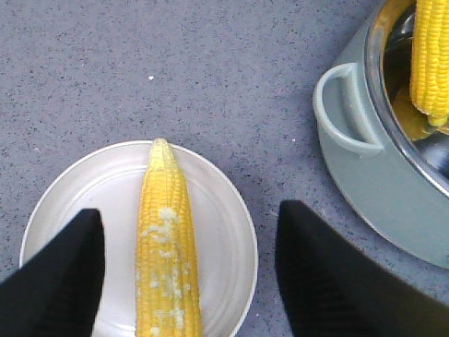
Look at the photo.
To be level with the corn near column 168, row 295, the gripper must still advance 169 mm.
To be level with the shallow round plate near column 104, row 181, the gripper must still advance 268 mm.
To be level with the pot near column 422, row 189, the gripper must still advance 165 mm.
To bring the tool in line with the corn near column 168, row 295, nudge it left.
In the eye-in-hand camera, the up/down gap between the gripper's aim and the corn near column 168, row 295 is 176 mm down.
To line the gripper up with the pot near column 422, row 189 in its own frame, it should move 159 mm to the right and 84 mm down.
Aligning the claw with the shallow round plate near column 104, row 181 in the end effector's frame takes 73 mm to the left and 133 mm down.
